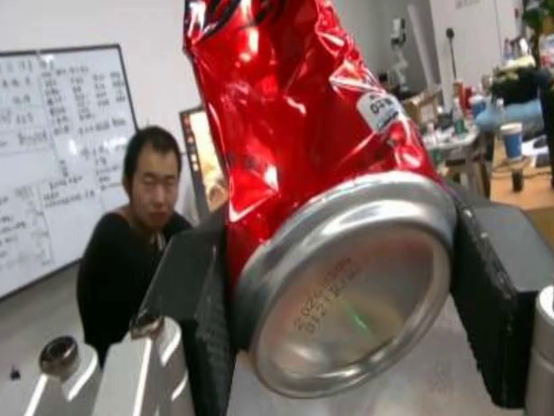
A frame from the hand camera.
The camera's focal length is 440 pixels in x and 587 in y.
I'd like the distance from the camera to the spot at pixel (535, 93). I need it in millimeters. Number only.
2282
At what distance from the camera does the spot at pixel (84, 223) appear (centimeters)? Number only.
259
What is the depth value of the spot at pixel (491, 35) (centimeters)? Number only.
532
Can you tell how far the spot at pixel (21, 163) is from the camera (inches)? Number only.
92
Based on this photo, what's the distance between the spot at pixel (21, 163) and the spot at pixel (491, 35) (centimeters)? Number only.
521
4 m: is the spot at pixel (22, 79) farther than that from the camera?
No.
